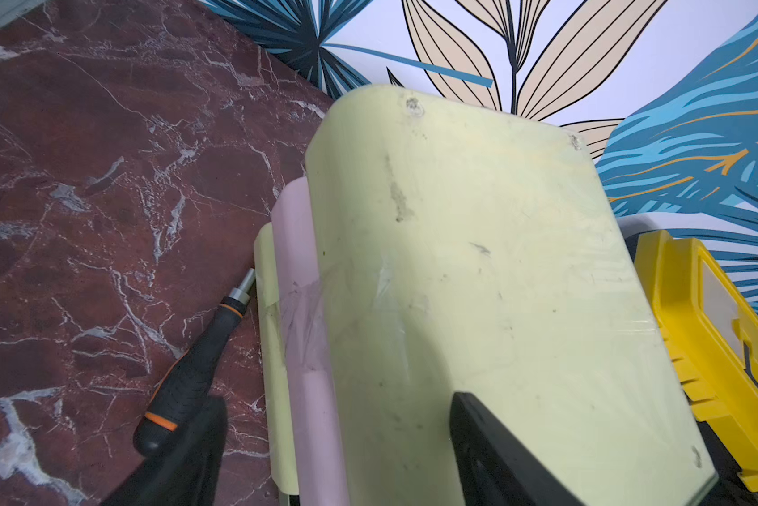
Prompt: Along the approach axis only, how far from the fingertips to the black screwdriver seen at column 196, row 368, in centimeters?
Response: The black screwdriver seen at column 196, row 368 lies ahead of the gripper tips, along the gripper axis, by 11.0 cm.

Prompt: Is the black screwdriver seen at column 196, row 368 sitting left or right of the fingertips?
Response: To bring the tool in line with the black screwdriver seen at column 196, row 368, nudge it left.

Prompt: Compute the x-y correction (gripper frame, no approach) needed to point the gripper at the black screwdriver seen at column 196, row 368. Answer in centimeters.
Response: To center the black screwdriver seen at column 196, row 368 on the tool axis, the gripper moves 11.4 cm left and 11.1 cm down.

